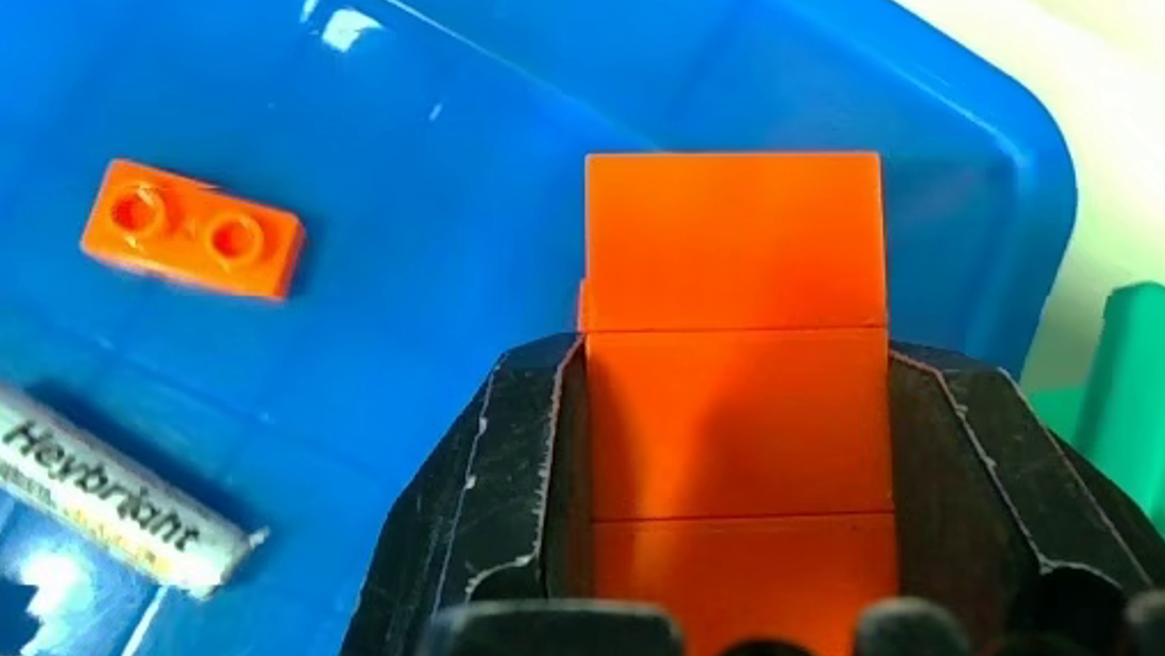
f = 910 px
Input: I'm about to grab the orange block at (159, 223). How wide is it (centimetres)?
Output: 1.7 cm.
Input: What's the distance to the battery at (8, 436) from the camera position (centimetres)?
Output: 13.7 cm.
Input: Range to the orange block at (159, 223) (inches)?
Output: 5.7 in.
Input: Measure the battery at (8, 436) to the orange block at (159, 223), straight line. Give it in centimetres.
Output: 4.0 cm.
